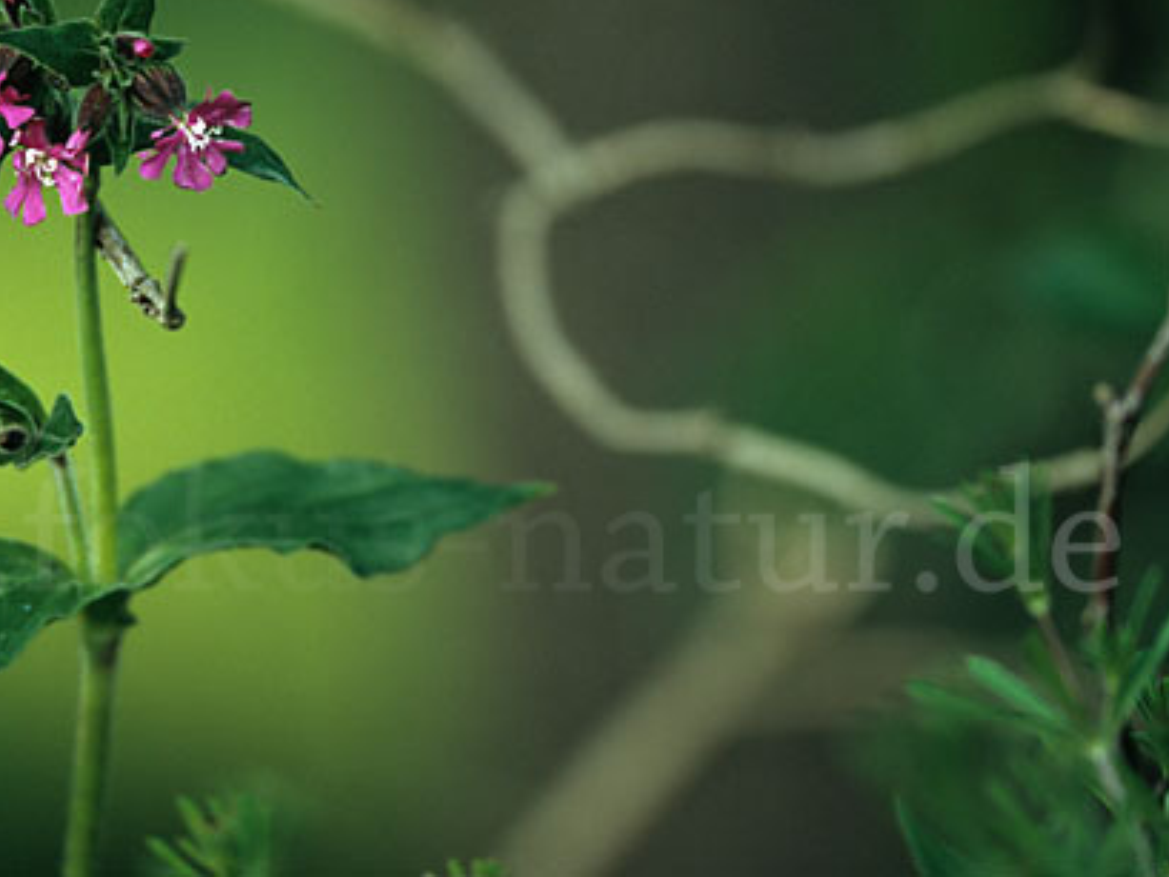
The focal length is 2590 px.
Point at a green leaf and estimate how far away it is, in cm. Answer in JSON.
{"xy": [304, 515], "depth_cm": 48.0}
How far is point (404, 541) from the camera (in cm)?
46.6
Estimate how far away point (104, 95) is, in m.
0.428
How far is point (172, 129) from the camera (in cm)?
43.3
